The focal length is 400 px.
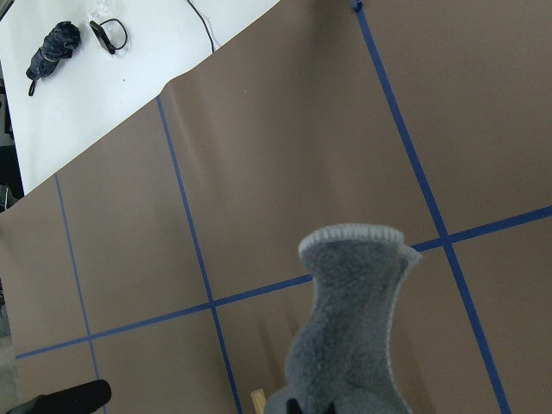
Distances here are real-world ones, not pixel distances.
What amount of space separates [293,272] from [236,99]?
294 millimetres

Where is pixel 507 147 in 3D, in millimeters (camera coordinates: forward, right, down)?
(440, 254, -64)

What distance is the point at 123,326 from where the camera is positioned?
846 millimetres

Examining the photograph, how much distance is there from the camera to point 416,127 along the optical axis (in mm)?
494

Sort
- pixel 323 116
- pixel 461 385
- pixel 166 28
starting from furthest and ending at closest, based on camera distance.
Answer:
pixel 166 28
pixel 323 116
pixel 461 385

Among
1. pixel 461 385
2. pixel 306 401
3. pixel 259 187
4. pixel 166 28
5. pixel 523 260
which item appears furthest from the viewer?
pixel 166 28

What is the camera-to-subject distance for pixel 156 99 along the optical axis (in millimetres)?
765

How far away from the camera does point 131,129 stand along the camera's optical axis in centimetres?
81.1

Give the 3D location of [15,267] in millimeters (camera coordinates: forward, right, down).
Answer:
(1123, -737, 175)

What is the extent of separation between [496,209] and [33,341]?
3.818 feet

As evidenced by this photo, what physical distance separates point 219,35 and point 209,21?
45 mm

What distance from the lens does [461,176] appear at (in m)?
0.467

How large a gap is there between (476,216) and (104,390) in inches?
16.81

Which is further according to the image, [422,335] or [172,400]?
[172,400]

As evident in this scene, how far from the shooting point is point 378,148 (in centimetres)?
52.3

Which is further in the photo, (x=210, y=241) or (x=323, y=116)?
(x=210, y=241)

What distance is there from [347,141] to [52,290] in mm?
869

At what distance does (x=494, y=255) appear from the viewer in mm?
450

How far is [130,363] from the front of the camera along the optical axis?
0.836 meters

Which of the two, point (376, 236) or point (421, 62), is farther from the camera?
point (421, 62)

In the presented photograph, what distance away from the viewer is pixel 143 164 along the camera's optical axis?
2.600 ft

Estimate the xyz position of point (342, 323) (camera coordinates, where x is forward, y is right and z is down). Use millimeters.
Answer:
(125, 21, 37)

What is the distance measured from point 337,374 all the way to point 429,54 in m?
0.460
